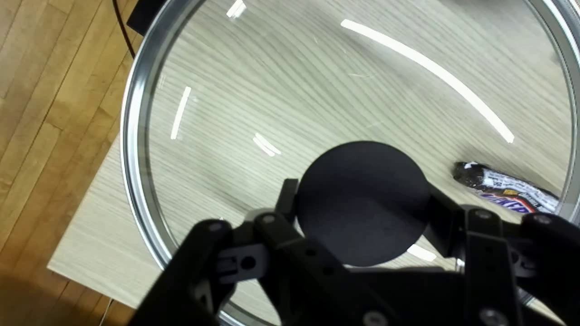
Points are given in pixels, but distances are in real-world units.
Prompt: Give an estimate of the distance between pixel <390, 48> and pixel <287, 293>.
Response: 24.5 centimeters.

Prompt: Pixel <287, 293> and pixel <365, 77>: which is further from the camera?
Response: Pixel <365, 77>.

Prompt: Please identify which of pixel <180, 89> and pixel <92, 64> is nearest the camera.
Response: Pixel <180, 89>.

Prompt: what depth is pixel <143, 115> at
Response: 21.5 centimeters.

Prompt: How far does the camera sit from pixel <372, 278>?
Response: 9.1 centimeters.

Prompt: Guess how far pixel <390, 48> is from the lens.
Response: 28.6 centimeters.

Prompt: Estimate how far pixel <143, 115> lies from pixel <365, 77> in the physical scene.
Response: 18.4 centimeters.

